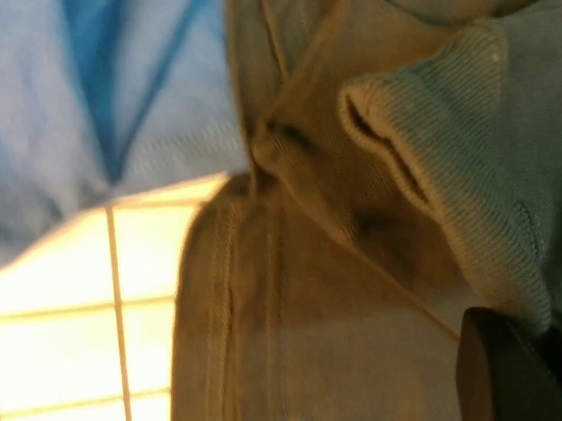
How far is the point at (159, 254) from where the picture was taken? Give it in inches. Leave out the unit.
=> 8.1
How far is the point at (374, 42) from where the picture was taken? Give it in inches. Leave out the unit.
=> 8.0
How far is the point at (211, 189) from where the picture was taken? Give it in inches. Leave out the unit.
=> 8.1
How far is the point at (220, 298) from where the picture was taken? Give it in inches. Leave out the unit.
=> 8.4
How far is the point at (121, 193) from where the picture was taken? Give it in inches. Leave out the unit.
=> 7.6
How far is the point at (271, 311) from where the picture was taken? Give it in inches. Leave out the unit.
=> 8.4
